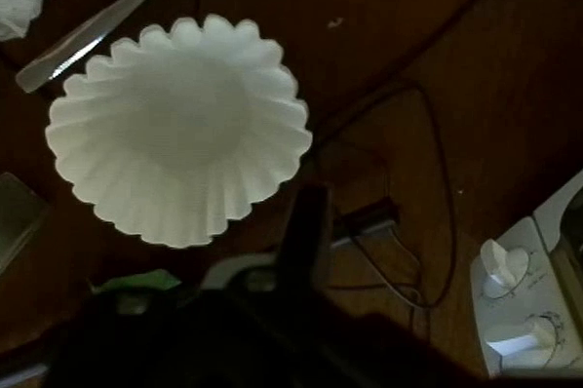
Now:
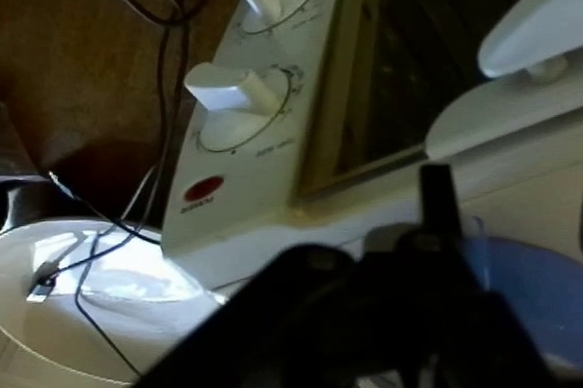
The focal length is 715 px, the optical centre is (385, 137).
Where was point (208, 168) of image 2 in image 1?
out of view
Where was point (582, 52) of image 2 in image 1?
out of view
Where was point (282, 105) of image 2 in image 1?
[556, 338]
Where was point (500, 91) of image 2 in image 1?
out of view
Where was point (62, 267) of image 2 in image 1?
out of view
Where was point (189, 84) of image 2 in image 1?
[491, 341]
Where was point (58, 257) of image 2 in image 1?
out of view
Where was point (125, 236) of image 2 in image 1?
out of view
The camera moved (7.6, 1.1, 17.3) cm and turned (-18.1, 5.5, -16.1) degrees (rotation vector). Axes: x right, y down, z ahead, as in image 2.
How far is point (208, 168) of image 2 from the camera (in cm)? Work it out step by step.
In image 1: out of view, so can't triangulate
Depth ≈ 25.1 cm
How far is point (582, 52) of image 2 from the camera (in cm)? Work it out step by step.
In image 1: out of view, so can't triangulate
Depth ≈ 17.9 cm
